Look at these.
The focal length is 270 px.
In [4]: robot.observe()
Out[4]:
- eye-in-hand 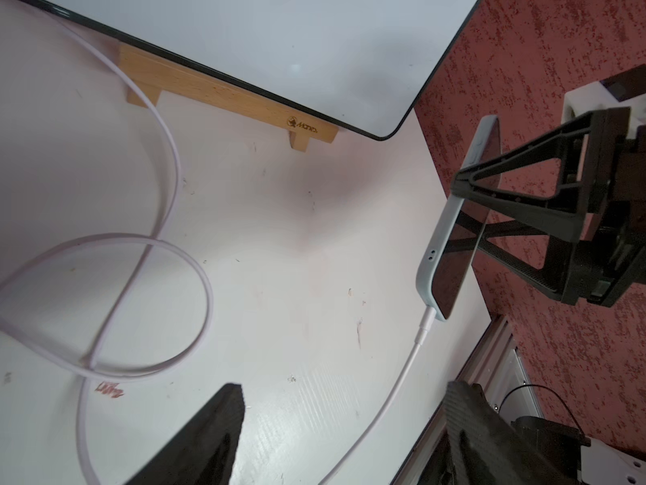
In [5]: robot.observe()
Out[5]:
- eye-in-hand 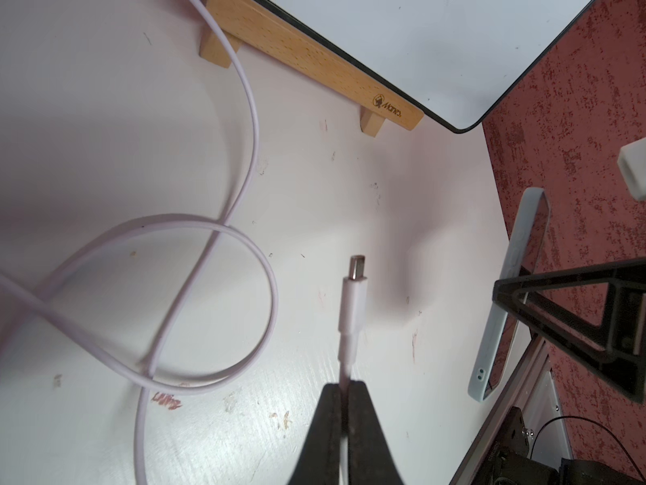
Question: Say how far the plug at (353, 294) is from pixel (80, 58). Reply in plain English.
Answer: approx 19.5 centimeters

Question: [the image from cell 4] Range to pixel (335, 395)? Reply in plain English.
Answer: Maybe 29.1 centimeters.

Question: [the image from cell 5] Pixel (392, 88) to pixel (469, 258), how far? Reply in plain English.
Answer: Close to 27.0 centimeters.

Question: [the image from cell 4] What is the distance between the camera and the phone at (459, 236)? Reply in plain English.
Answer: Its depth is about 18.9 centimeters.

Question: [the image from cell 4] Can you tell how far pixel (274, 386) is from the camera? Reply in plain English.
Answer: Its depth is about 25.8 centimeters.

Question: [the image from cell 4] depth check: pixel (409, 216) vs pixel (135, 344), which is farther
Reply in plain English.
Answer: Pixel (409, 216) is the farther one.

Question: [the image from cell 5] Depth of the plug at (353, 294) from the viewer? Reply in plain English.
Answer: Estimated at 8.2 centimeters.

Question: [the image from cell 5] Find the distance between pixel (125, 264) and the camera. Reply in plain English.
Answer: About 16.0 centimeters.

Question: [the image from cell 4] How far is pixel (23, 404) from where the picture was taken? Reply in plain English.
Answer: Pixel (23, 404) sits about 17.3 centimeters away.

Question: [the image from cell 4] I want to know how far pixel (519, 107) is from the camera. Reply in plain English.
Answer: 46.9 centimeters from the camera.

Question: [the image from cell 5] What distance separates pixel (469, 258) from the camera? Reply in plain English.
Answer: It's roughly 39.5 centimeters from the lens.

